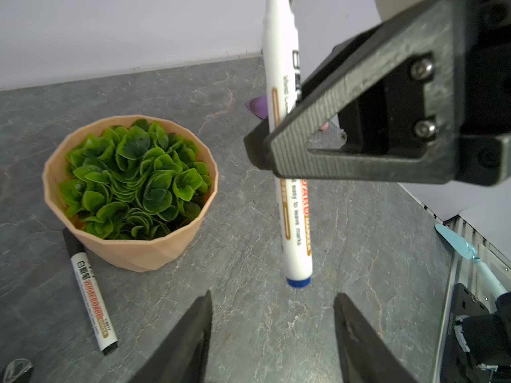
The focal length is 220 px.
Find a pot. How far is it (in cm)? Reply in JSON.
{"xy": [139, 254], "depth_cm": 19.0}
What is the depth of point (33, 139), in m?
0.30
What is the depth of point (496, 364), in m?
0.34
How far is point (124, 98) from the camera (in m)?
0.40
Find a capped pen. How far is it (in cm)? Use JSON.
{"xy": [91, 288], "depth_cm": 23.0}
